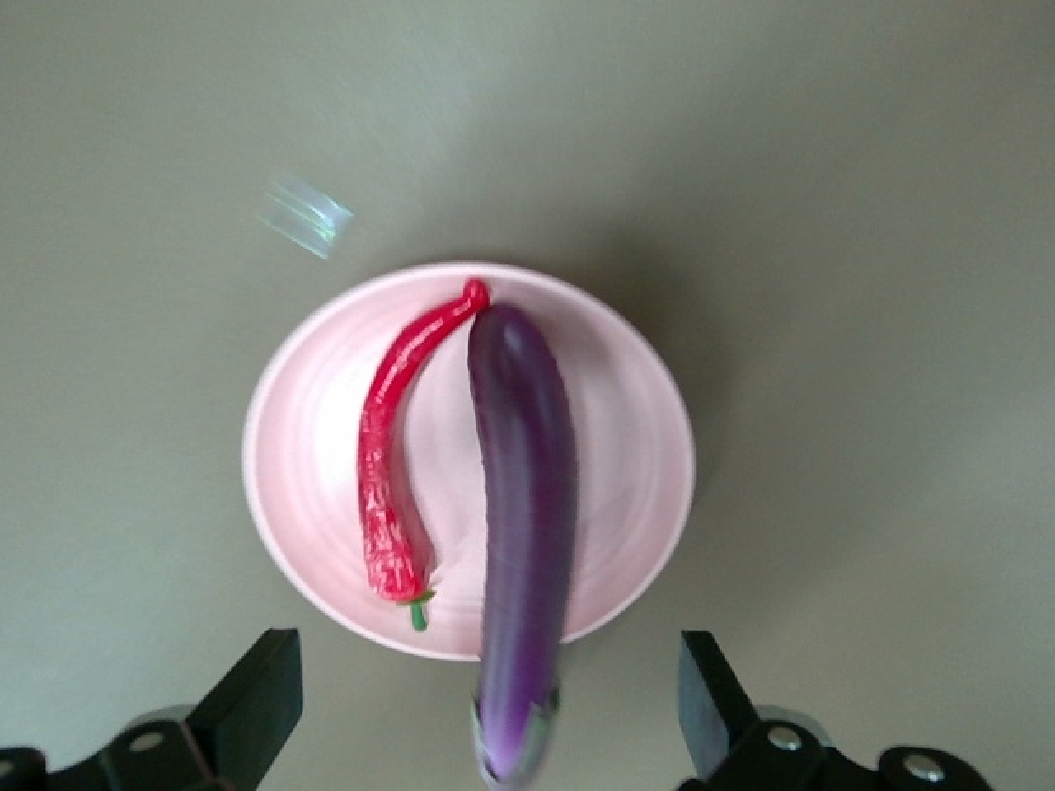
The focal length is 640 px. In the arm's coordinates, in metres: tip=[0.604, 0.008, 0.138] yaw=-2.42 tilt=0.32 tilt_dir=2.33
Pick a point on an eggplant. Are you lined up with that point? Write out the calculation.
Eggplant: at (525, 432)
Spot straight below the gripper: (501, 469)
Gap right in the image ≈ 0.009 m
Gap up in the image ≈ 0.016 m
Image right, in the arm's axes = (cos(yaw), sin(yaw)) = (cos(-2.42), sin(-2.42)) = (-0.751, -0.661)
Image up, in the arm's axes = (-sin(yaw), cos(yaw)) = (0.661, -0.751)
Move = gap right × image right + gap up × image up = 0.009 × (-0.751, -0.661) + 0.016 × (0.661, -0.751) = (0.004, -0.018) m
Target = tip + move = (0.604, 0.008) + (0.004, -0.018) = (0.608, -0.010) m
Distance to move = √(0.004² + (-0.018)²) = 0.018 m
Lined up (within 0.02 m)? 0.018 < 0.02, so yes
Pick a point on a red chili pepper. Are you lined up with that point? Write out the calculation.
Red chili pepper: at (398, 551)
Spot straight below the gripper: (501, 469)
Gap right in the image ≈ -0.050 m
Gap up in the image ≈ -0.054 m
Image right, in the arm's axes = (cos(yaw), sin(yaw)) = (cos(-2.42), sin(-2.42)) = (-0.751, -0.661)
Image up, in the arm's axes = (-sin(yaw), cos(yaw)) = (0.661, -0.751)
Move = gap right × image right + gap up × image up = -0.050 × (-0.751, -0.661) + (-0.054) × (0.661, -0.751) = (0.002, 0.074) m
Target = tip + move = (0.604, 0.008) + (0.002, 0.074) = (0.606, 0.082) m
Distance to move = √(0.002² + 0.074²) = 0.074 m
Lined up (within 0.02 m)? 0.074 ≥ 0.02, so no
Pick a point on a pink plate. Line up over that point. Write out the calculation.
Pink plate: at (628, 411)
Spot straight below the gripper: (501, 469)
Gap right in the image ≈ 0.056 m
Gap up in the image ≈ 0.004 m
Image right, in the arm's axes = (cos(yaw), sin(yaw)) = (cos(-2.42), sin(-2.42)) = (-0.751, -0.661)
Image up, in the arm's axes = (-sin(yaw), cos(yaw)) = (0.661, -0.751)
Move = gap right × image right + gap up × image up = 0.056 × (-0.751, -0.661) + 0.004 × (0.661, -0.751) = (-0.039, -0.040) m
Target = tip + move = (0.604, 0.008) + (-0.039, -0.040) = (0.565, -0.032) m
Distance to move = √((-0.039)² + (-0.040)²) = 0.056 m
Already lined up (within 0.02 m)? 0.056 ≥ 0.02, so no
